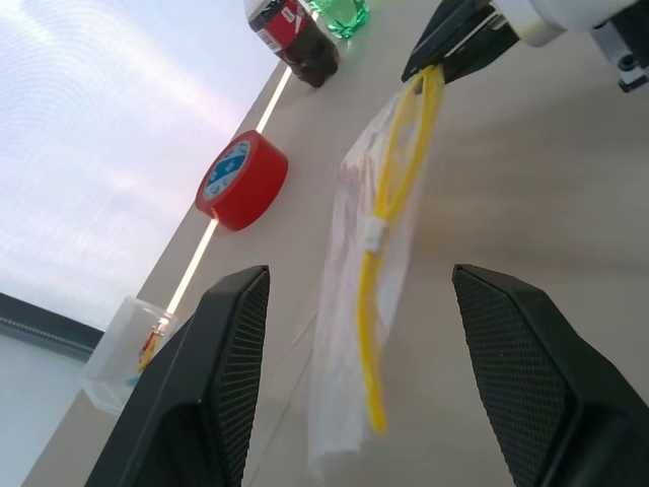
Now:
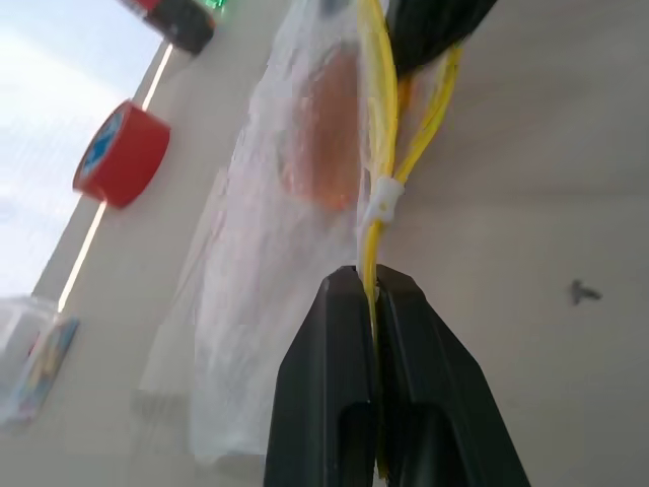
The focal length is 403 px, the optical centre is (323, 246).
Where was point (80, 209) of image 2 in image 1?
[191, 214]
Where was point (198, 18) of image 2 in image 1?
[325, 53]
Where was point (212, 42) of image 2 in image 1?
[335, 76]
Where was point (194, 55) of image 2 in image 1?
[314, 89]
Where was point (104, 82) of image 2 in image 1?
[222, 91]
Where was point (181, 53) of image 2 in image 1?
[300, 79]
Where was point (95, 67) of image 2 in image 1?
[216, 77]
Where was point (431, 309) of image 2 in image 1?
on the gripper
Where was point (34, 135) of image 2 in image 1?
[158, 136]
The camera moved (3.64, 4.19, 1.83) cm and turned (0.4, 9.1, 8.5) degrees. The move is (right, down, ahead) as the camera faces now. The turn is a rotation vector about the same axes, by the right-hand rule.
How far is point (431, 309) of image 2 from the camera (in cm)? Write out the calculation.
Same point in image 1: it moves with the camera, so can't triangulate
Depth ≈ 7.2 cm
